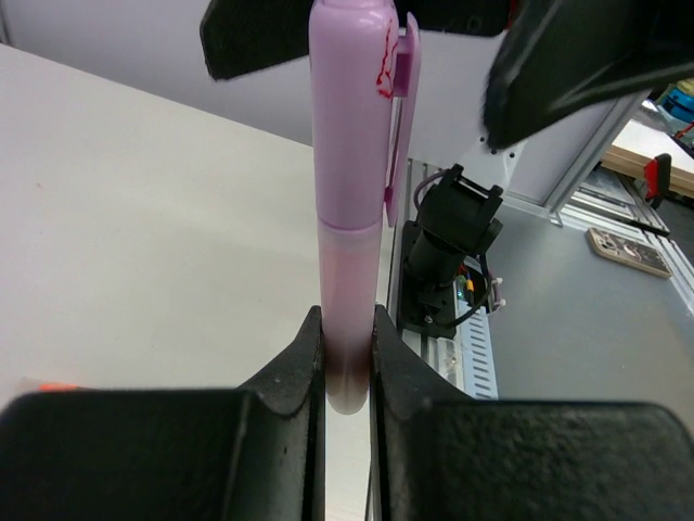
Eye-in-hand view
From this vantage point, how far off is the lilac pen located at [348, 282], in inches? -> 3.8
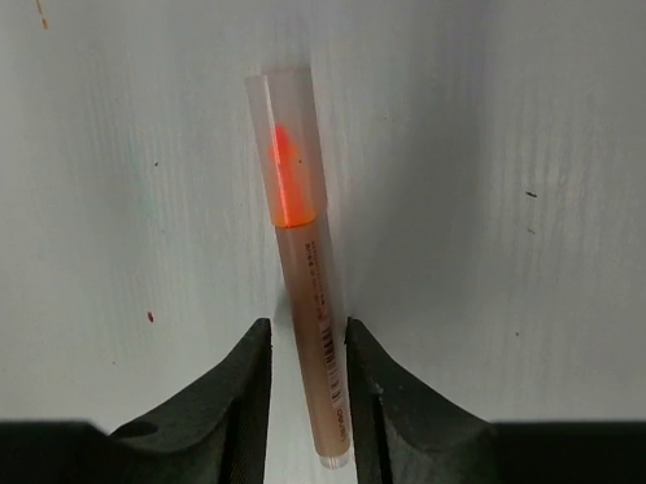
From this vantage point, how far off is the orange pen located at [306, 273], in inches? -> 5.6
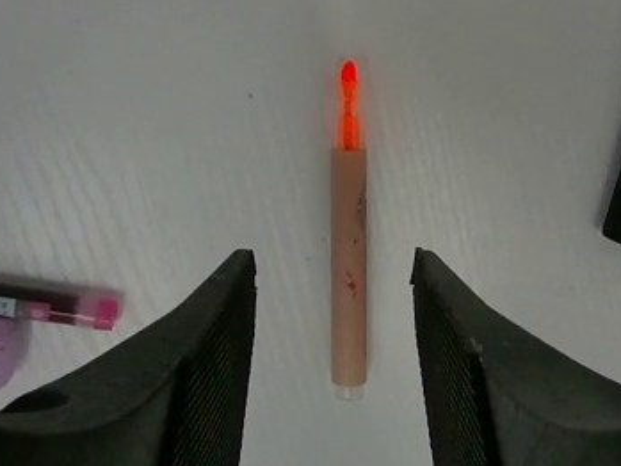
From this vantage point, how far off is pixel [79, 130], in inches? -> 8.3
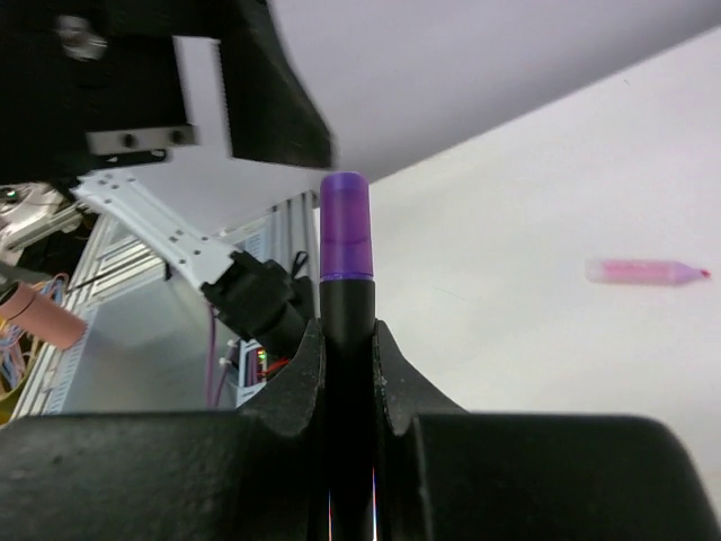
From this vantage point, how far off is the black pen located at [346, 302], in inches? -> 4.9
